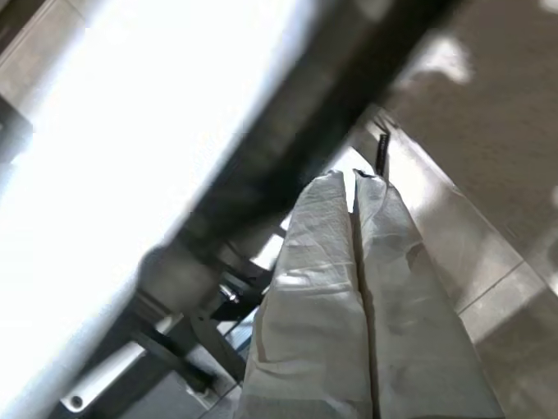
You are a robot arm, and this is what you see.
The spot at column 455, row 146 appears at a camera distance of 349 mm.
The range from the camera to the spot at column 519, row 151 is 341 mm.
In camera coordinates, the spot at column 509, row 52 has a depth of 334 mm.
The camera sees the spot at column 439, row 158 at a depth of 353 mm.
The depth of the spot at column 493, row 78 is 338 mm.
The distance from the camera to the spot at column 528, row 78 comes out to 333 mm.
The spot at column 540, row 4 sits 325 mm from the camera.
